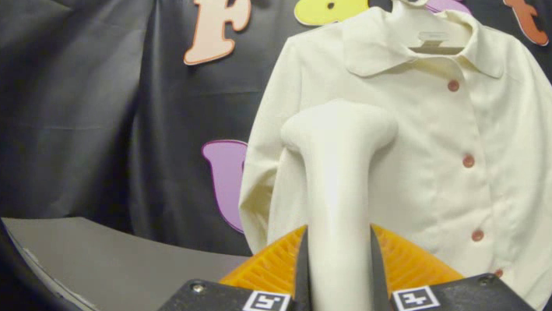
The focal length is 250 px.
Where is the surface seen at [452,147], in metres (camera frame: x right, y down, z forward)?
(0.182, -0.004, 0.220)

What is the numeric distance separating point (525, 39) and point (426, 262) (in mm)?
958

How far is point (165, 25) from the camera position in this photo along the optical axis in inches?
27.57

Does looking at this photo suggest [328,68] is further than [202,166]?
No

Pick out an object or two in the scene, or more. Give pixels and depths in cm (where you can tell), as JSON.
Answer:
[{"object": "small square marker", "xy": [415, 299], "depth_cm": 6.2}, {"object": "pale hanger", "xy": [402, 5]}]

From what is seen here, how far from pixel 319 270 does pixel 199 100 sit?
641 mm

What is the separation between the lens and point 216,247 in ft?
2.200

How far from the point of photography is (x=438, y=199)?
0.711ft

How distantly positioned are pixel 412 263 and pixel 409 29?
1.044 ft

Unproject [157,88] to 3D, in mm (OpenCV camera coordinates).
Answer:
(-369, -208, 689)

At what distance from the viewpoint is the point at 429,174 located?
0.731ft

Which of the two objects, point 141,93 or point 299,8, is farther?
point 141,93

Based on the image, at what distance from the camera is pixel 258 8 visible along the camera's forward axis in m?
0.635

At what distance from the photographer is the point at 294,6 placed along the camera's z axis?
61.4 centimetres

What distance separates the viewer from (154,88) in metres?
0.688

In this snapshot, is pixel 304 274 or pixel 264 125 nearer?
pixel 304 274

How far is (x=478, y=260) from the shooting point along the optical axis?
19.0 centimetres

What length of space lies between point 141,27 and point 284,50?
2.256ft
